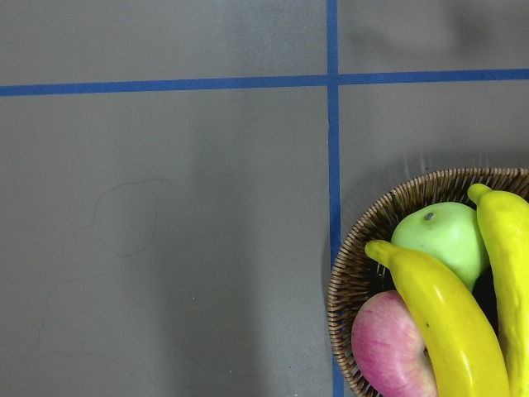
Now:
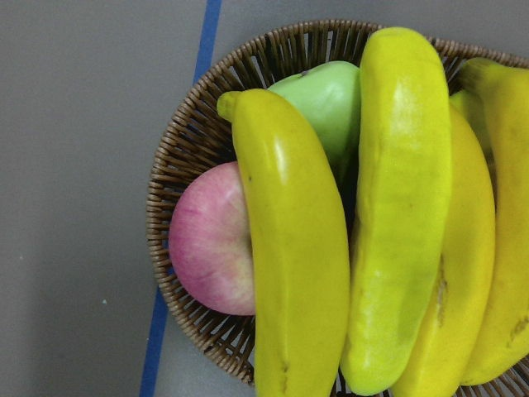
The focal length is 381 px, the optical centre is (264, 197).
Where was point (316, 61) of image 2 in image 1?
[427, 198]
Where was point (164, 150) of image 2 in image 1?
[334, 289]
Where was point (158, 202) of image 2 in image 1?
[337, 326]
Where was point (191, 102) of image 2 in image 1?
[346, 251]
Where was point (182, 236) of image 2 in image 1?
[376, 360]
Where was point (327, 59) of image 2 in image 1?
[436, 194]
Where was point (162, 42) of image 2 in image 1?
[301, 196]
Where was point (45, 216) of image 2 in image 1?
[242, 339]
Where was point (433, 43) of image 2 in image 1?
[519, 173]
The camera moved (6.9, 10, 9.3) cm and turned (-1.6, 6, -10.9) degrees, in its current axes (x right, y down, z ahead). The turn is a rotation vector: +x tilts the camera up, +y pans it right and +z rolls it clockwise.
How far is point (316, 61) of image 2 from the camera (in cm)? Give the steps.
Match in image 1: (427, 198)
Lens distortion: small
Corrected for the turn = (427, 198) rotated by (1.6, -6, 10.9) degrees = (380, 214)
Parallax in y = 214 - 61 = 153 px
Pixels from centre = 214 - 197 = 17 px
Depth = (focal length × move down - pixels from centre × move ahead) / parallax = (381 × 10 - 17 × 9.3) / 153 = (3810 - 158.1) / 153 = 3651.9 / 153 = 23.9 cm
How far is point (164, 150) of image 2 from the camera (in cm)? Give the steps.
Match in image 1: (334, 289)
Lens distortion: small
Corrected for the turn = (334, 289) rotated by (1.6, -6, 10.9) degrees = (276, 285)
Parallax in y = 285 - 150 = 135 px
Pixels from centre = 285 - 197 = 88 px
Depth = (focal length × move down - pixels from centre × move ahead) / parallax = (381 × 10 - 88 × 9.3) / 135 = (3810 - 818.4) / 135 = 2991.6 / 135 = 22.2 cm
